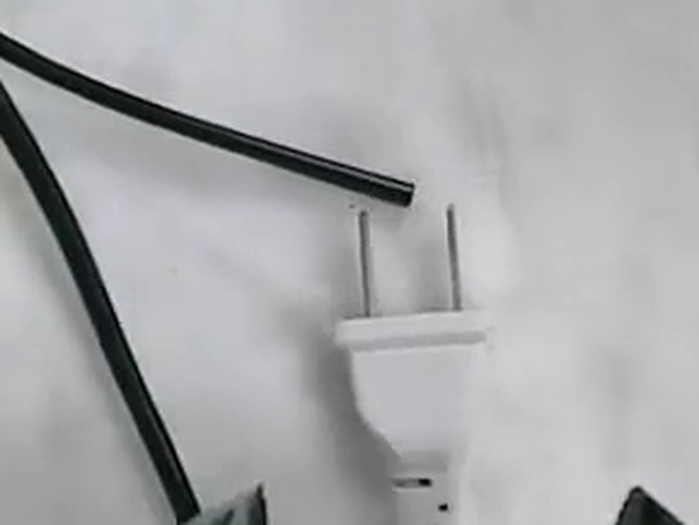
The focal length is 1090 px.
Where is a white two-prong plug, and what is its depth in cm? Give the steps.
Location: (414, 361)
Endpoints: (359, 410), (475, 376)
Size in pixels = sqrt((475 - 359)^2 + (410 - 376)^2) = 121 px
Real size: about 1.7 cm
Distance from the camera = focal length * real size / size in pixels = 1090 * 1.7 / 121 = 15.3 cm
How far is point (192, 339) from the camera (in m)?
0.16
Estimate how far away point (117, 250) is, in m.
0.16
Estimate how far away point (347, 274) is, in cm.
16.0
